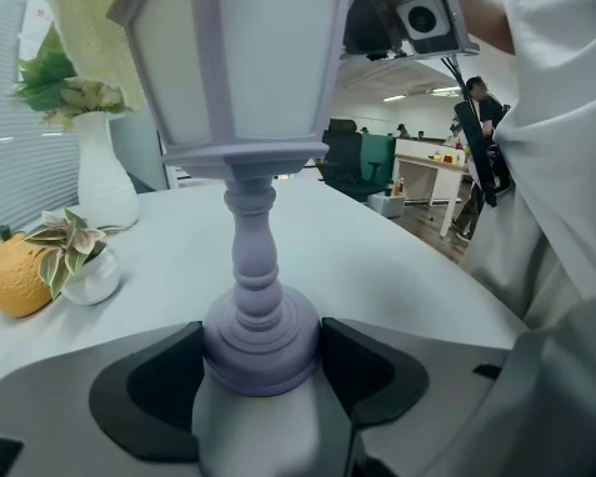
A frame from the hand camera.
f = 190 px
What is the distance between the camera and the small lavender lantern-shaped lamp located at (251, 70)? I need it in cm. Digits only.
3.0
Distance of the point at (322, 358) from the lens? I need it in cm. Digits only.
11.0
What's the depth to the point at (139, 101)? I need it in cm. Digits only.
19.6
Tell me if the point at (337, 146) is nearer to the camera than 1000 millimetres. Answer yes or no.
No
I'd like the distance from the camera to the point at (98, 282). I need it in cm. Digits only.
9.9
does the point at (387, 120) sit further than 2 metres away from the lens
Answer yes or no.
Yes
